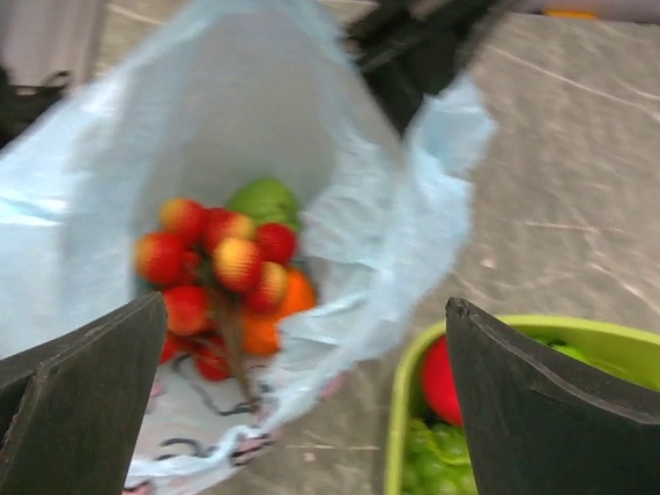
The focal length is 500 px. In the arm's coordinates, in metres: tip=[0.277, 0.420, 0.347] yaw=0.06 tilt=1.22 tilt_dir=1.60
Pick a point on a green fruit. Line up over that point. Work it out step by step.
Green fruit: pixel (267, 197)
Spot straight below the gripper: (292, 388)
Offset right in the picture ~ -0.025 m
Offset up in the picture ~ 0.154 m
Picture right, in the arm's axes = (cos(yaw), sin(yaw)) = (cos(0.06), sin(0.06)) = (0.998, 0.060)
Picture up, in the arm's axes = (-sin(yaw), cos(yaw)) = (-0.060, 0.998)
Move = offset right * picture right + offset up * picture up = -0.025 * (0.998, 0.060) + 0.154 * (-0.060, 0.998) = (-0.034, 0.152) m
Goal = tip + move = (0.277, 0.420) + (-0.034, 0.152) = (0.243, 0.572) m
Length of the move = sqrt((-0.034)**2 + 0.152**2) = 0.156 m
Lined up before moving (within 0.02 m)? 0.156 >= 0.02, so no
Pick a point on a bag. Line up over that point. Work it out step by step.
Bag: pixel (30, 237)
Spot straight below the gripper: (292, 388)
Offset right in the picture ~ -0.130 m
Offset up in the picture ~ 0.054 m
Picture right, in the arm's axes = (cos(yaw), sin(yaw)) = (cos(0.06), sin(0.06)) = (0.998, 0.060)
Picture up, in the arm's axes = (-sin(yaw), cos(yaw)) = (-0.060, 0.998)
Move = offset right * picture right + offset up * picture up = -0.130 * (0.998, 0.060) + 0.054 * (-0.060, 0.998) = (-0.133, 0.046) m
Goal = tip + move = (0.277, 0.420) + (-0.133, 0.046) = (0.144, 0.466) m
Length of the move = sqrt((-0.133)**2 + 0.046**2) = 0.141 m
Lined up before moving (within 0.02 m)? 0.141 >= 0.02, so no
